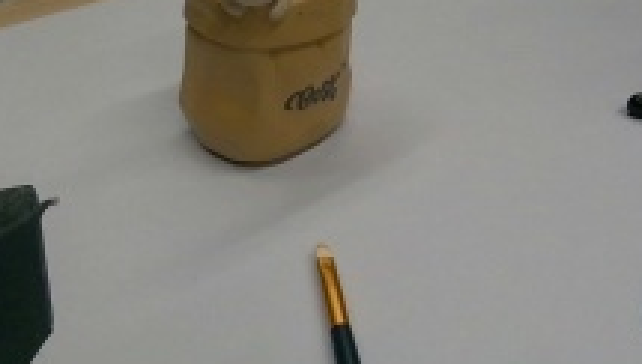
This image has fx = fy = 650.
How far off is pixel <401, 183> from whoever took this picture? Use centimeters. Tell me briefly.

Pixel <401, 183> has a depth from the camera of 29.8 cm.

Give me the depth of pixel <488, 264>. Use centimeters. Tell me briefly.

The distance between the lens and pixel <488, 264> is 26.0 cm.

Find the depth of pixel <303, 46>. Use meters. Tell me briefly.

From where the picture was taken, pixel <303, 46> is about 0.276 m away.

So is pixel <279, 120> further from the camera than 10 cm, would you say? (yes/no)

yes

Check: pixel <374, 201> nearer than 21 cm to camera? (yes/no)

no

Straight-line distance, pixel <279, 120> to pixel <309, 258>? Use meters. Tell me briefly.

A straight line from pixel <279, 120> to pixel <309, 258> would be 0.066 m long.

